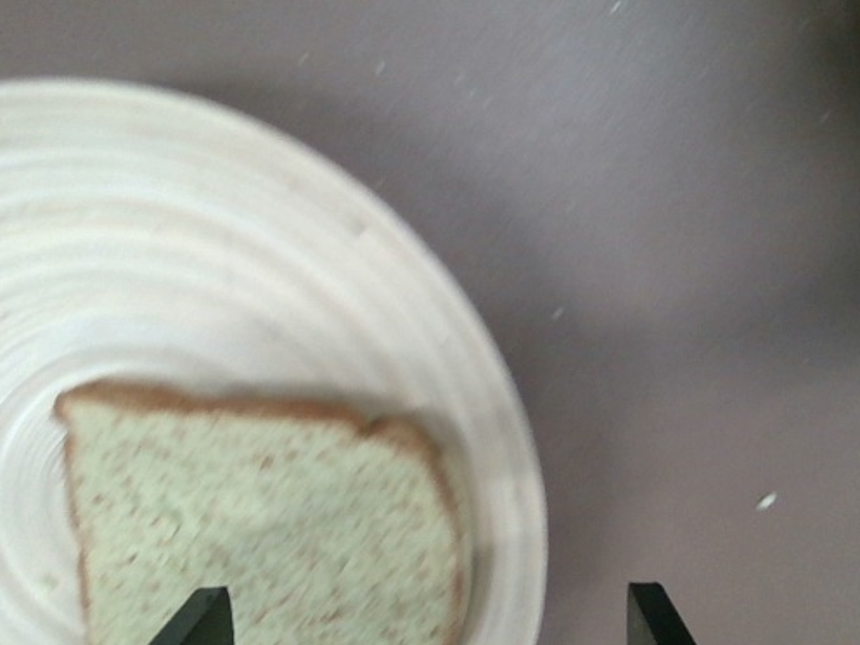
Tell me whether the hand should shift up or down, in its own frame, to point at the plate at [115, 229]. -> up
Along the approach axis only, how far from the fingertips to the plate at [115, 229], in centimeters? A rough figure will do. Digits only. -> 6
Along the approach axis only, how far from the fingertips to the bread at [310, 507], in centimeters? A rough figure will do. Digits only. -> 6
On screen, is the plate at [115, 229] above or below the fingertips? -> above
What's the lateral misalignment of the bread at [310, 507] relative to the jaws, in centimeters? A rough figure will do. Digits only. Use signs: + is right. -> -4
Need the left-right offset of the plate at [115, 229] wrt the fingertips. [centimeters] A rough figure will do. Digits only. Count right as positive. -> -10
